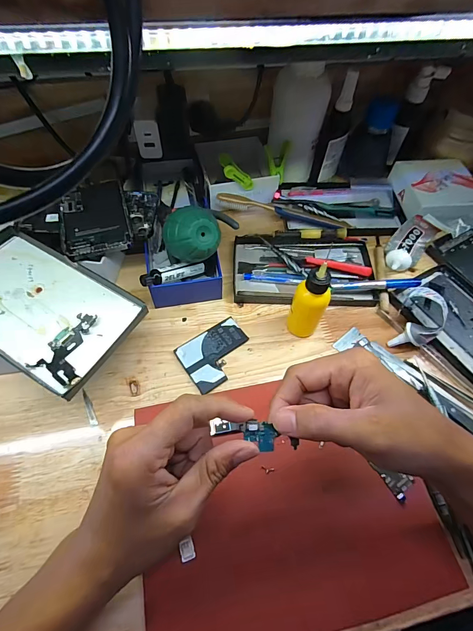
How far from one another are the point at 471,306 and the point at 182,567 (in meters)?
0.41

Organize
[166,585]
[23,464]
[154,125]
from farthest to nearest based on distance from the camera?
[154,125]
[23,464]
[166,585]

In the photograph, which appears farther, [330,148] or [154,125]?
[330,148]

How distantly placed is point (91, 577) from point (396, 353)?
0.33 meters

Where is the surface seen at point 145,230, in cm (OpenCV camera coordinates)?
(-10.8, -10.2, 39.6)

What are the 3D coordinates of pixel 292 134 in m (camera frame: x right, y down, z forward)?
(0.073, -0.237, 0.432)

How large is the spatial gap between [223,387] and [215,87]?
0.36m

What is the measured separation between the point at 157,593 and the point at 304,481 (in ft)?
0.47

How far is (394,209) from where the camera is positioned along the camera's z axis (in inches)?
19.09

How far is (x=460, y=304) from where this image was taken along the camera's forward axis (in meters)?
0.40

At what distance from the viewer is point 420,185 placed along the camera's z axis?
45.5cm

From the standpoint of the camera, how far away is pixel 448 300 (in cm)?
40.6

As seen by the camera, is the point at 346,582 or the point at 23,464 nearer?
the point at 346,582

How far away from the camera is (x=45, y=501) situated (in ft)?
0.94

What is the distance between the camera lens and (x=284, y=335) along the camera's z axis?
0.38 metres

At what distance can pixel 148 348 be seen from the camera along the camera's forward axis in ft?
1.20

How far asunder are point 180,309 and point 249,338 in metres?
0.09

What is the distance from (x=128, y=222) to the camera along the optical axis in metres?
0.38

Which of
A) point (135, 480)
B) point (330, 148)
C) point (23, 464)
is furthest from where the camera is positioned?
point (330, 148)

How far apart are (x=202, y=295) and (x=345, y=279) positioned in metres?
0.18

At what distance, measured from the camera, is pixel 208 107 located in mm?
425

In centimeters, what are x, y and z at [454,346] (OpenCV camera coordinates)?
(24.6, 3.5, 37.6)
